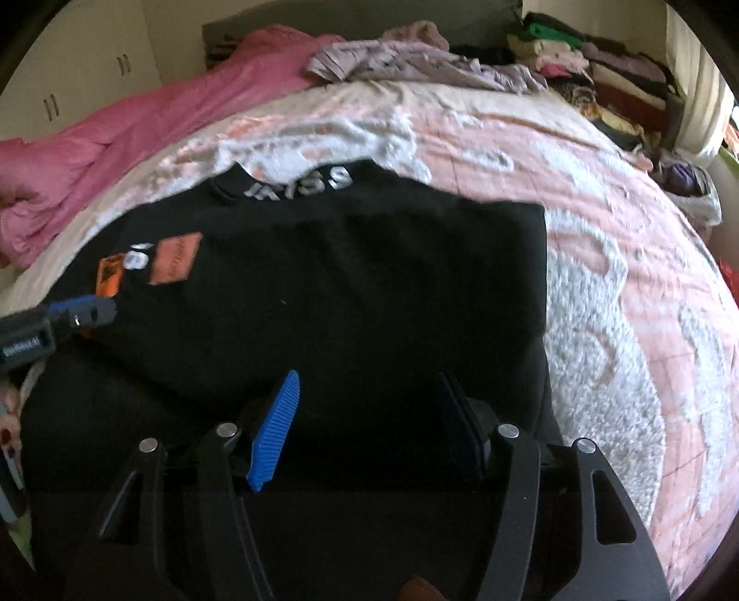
Depth of pixel (x=414, y=361) from the viewer?
Answer: 4.8 inches
Who's closer to the camera, pixel (x=366, y=352) or pixel (x=429, y=111)?
Answer: Pixel (x=366, y=352)
Which is farther from the spot the photo was taken from, pixel (x=507, y=211) or pixel (x=311, y=215)?
Answer: Pixel (x=311, y=215)
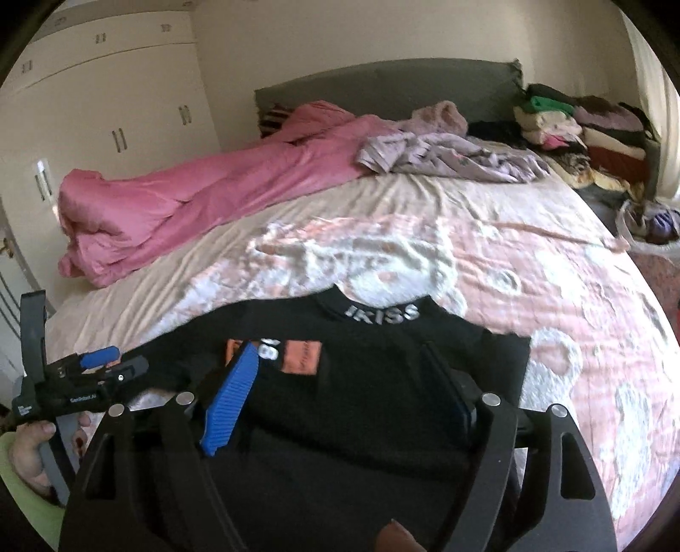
Depth of pixel (x=141, y=397) from the viewer?
Answer: 10.9 inches
Who's closer to the camera, pixel (x=433, y=177) or pixel (x=517, y=398)?
Answer: Pixel (x=517, y=398)
Which is farther from the spot the photo was taken from, pixel (x=359, y=273) or pixel (x=197, y=406)?
Answer: Pixel (x=359, y=273)
